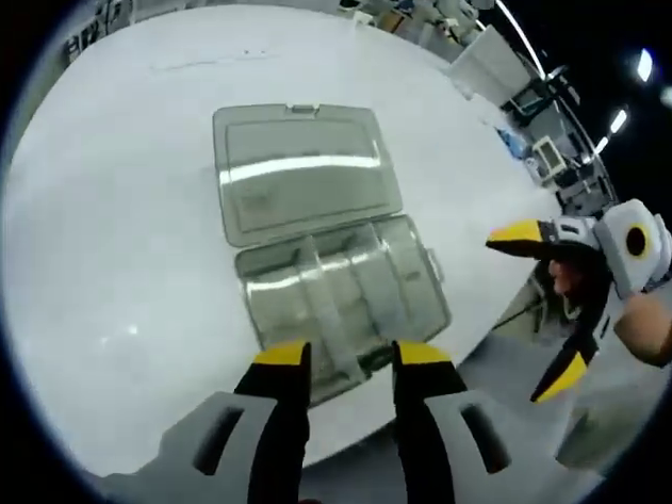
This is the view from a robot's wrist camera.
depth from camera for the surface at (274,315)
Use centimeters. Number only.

18.1

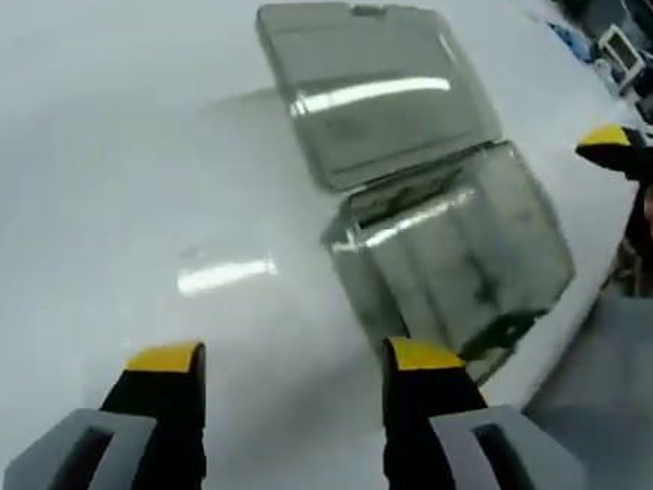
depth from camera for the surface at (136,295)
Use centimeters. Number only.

14.7

